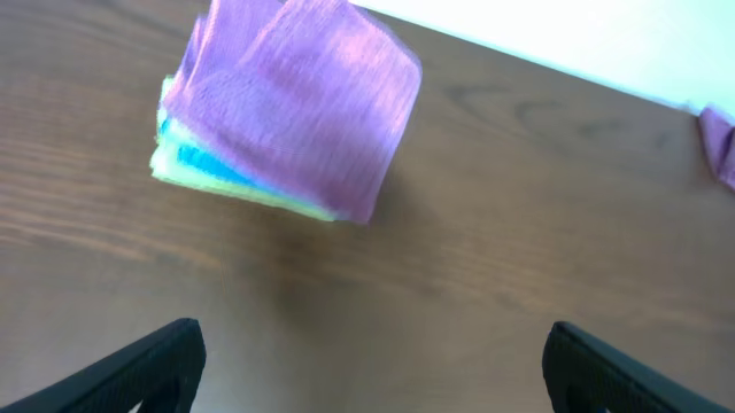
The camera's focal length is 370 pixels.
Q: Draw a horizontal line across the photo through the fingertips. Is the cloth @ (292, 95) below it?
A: No
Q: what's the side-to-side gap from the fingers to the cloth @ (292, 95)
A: 0.053 m to the left
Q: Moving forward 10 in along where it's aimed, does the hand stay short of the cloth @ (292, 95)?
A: No
